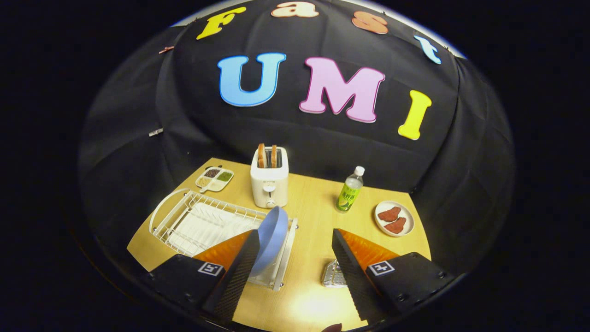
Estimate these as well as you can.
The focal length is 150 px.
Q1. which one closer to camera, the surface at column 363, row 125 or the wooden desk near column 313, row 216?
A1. Looks like the wooden desk near column 313, row 216.

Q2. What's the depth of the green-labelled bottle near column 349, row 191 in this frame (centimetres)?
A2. Roughly 46.6 centimetres from the viewpoint.

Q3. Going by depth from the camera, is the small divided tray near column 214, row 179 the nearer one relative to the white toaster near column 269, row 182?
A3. No

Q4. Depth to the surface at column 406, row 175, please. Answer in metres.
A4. 0.765 metres or so.

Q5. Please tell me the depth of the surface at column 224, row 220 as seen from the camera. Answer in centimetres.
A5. That's 42.8 centimetres.

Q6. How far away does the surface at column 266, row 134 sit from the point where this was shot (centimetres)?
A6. Maybe 67.1 centimetres.

